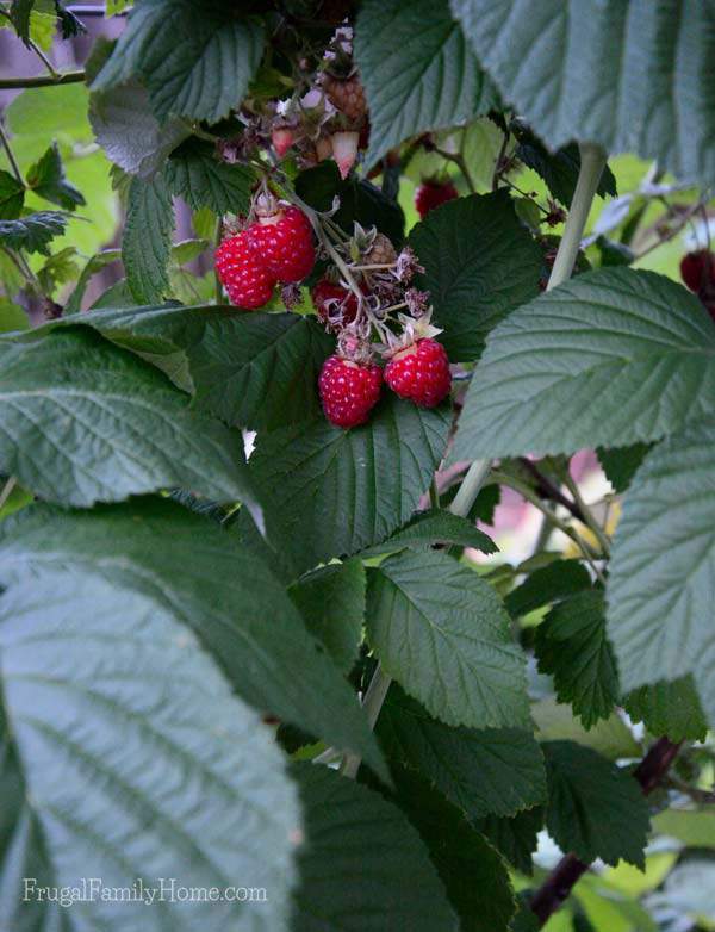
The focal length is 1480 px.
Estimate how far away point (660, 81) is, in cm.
32.7
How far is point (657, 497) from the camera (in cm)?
33.8
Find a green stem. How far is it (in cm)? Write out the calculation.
Pixel: (578, 212)
Opposite edges: (554, 287), (597, 145)
Size in pixels = sqrt((597 - 554)^2 + (287 - 145)^2) = 148 px
True size: about 4.0 cm
Distance from the camera = focal length * true size / size in pixels = 1480 * 4.0 / 148 = 40.0 cm
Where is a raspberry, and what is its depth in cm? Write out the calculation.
Pixel: (243, 273)
Opposite edges: (227, 240), (260, 306)
Size in pixels = sqrt((260 - 227)^2 + (306 - 240)^2) = 74 px
True size: about 2.1 cm
Distance from the camera = focal length * true size / size in pixels = 1480 * 2.1 / 74 = 42.0 cm
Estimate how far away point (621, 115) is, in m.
0.324
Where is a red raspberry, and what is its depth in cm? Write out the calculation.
Pixel: (284, 243)
Opposite edges: (272, 215), (300, 280)
Size in pixels = sqrt((300 - 272)^2 + (280 - 215)^2) = 71 px
True size: about 2.0 cm
Distance from the camera = focal length * true size / size in pixels = 1480 * 2.0 / 71 = 41.7 cm
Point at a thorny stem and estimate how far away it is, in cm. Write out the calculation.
Pixel: (586, 513)
Opposite edges: (564, 471), (609, 553)
Size in pixels = sqrt((609 - 564)^2 + (553 - 471)^2) = 94 px
True size: about 3.5 cm
Distance from the camera = focal length * true size / size in pixels = 1480 * 3.5 / 94 = 55.1 cm
